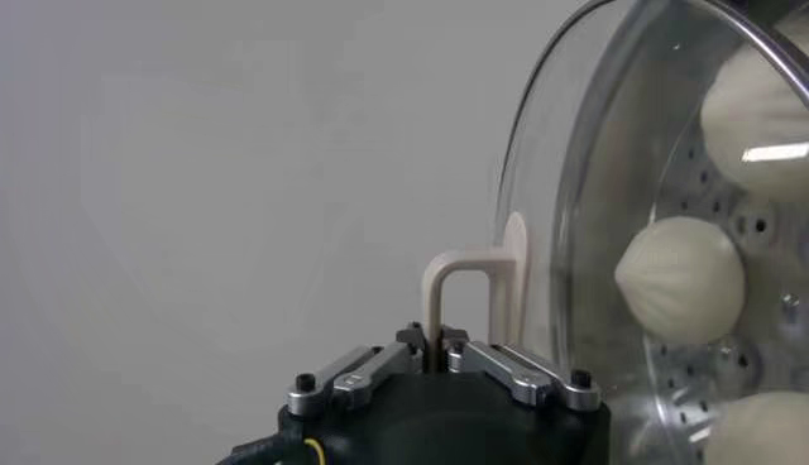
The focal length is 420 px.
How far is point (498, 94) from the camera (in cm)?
52.2
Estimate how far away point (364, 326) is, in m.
0.55
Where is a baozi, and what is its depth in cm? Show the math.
Location: (683, 277)
Edge pixels: (652, 221), (714, 339)
Size in the image = √((714 - 652)² + (339 - 221)²) = 133 px
Real size ≈ 7.4 cm
Distance = focal length · real size / size in the image = 420 · 7.4 / 133 = 23.4 cm
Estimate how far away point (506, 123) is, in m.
0.53
